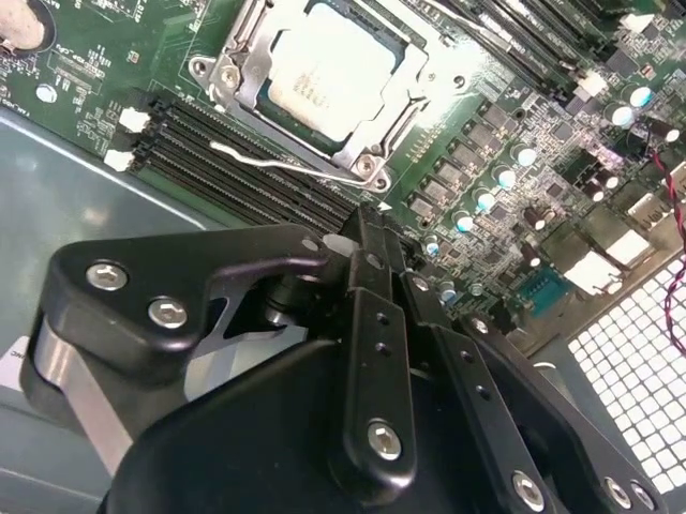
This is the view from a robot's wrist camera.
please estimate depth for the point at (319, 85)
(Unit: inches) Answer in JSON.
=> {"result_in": 6.8}
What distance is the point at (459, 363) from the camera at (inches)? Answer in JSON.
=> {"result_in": 3.5}
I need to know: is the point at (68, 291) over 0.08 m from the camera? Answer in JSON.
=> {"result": false}
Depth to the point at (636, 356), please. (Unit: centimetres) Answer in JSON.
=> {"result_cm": 17.7}
